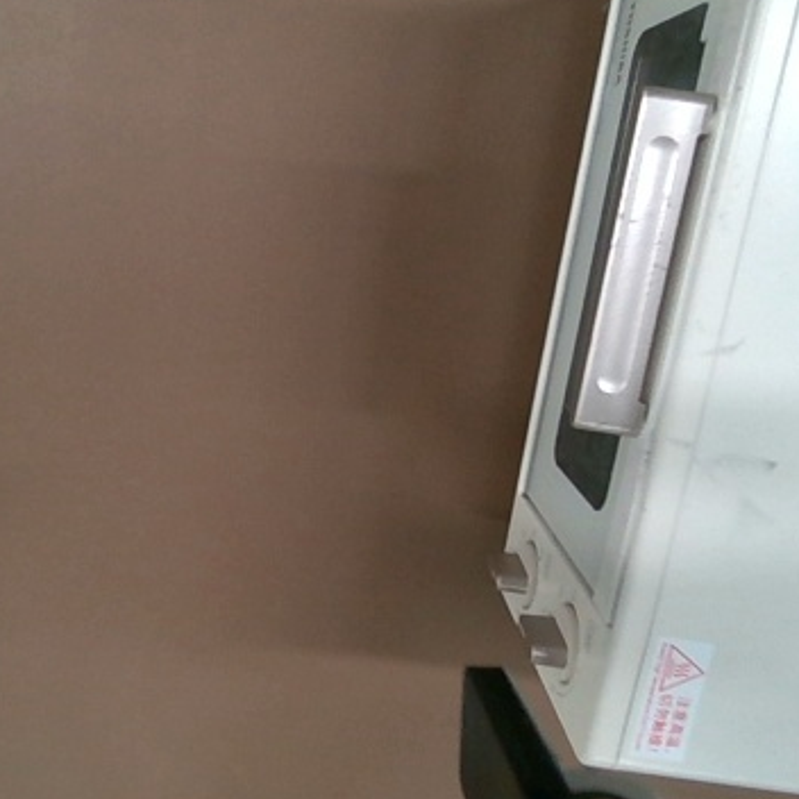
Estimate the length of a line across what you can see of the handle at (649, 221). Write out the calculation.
Physical span ≈ 13.3 cm
Edges: (604, 433), (678, 91)
Span in the image = √((678 - 604)² + (433 - 91)²) = 350 px
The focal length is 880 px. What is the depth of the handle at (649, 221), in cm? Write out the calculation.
Distance from the camera = focal length · physical span / span in the image = 880 · 13.3 / 350 = 33.4 cm
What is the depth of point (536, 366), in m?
0.539
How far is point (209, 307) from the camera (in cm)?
53.5
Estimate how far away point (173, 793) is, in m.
0.605
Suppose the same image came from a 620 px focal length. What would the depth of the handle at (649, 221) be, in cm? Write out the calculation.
Distance from the camera = focal length · physical span / span in the image = 620 · 13.3 / 350 = 23.6 cm
